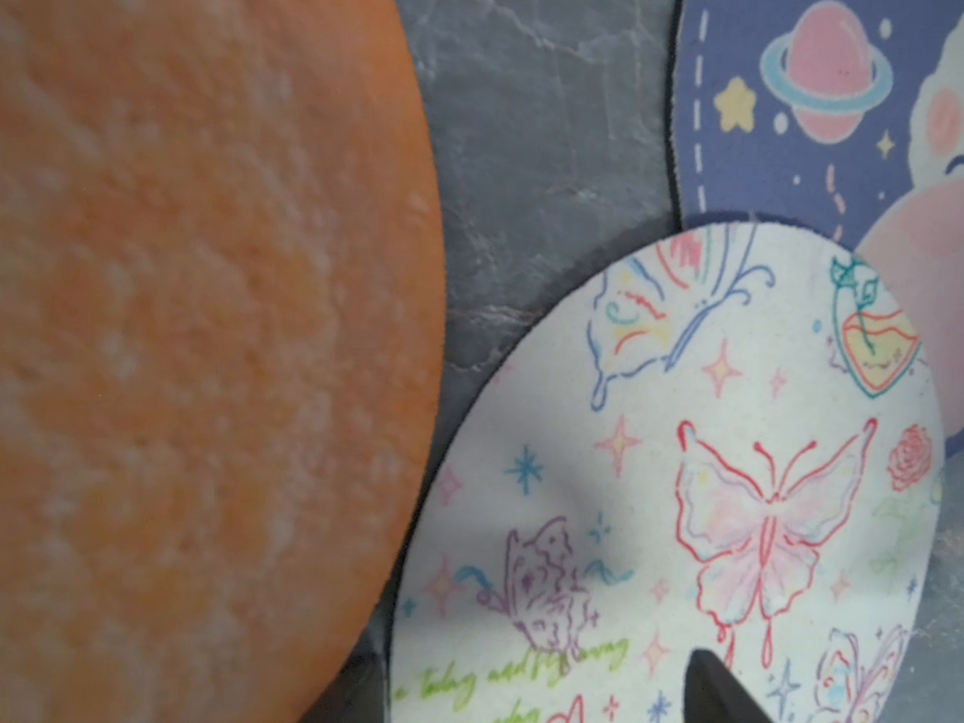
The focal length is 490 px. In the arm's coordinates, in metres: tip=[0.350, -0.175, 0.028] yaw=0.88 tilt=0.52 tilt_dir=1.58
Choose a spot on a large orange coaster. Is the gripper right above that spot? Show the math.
Large orange coaster: at (84, 354)
Spot straight below the gripper: (496, 645)
Offset right in the image: about -0.062 m
Offset up in the image: about 0.061 m
Image right, in the arm's axes = (cos(yaw), sin(yaw)) = (cos(0.88), sin(0.88)) = (0.637, 0.771)
Image up, in the arm's axes = (-sin(yaw), cos(yaw)) = (-0.771, 0.637)
Move = offset right * image right + offset up * image up = -0.062 * (0.637, 0.771) + 0.061 * (-0.771, 0.637) = (-0.087, -0.009) m
Goal = tip + move = (0.350, -0.175) + (-0.087, -0.009) = (0.263, -0.184) m
Length of the move = sqrt((-0.087)^2 + (-0.009)^2) = 0.087 m
Lined up (within 0.02 m)? 0.087 >= 0.02, so no
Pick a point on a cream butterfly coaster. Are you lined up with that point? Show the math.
Cream butterfly coaster: at (687, 504)
Spot straight below the gripper: (496, 645)
Offset right in the image: about 0.049 m
Offset up in the image: about 0.024 m
Image right, in the arm's axes = (cos(yaw), sin(yaw)) = (cos(0.88), sin(0.88)) = (0.637, 0.771)
Image up, in the arm's axes = (-sin(yaw), cos(yaw)) = (-0.771, 0.637)
Move = offset right * image right + offset up * image up = 0.049 * (0.637, 0.771) + 0.024 * (-0.771, 0.637) = (0.013, 0.053) m
Goal = tip + move = (0.350, -0.175) + (0.013, 0.053) = (0.363, -0.122) m
Length of the move = sqrt(0.013^2 + 0.053^2) = 0.055 m
Lined up (within 0.02 m)? 0.055 >= 0.02, so no
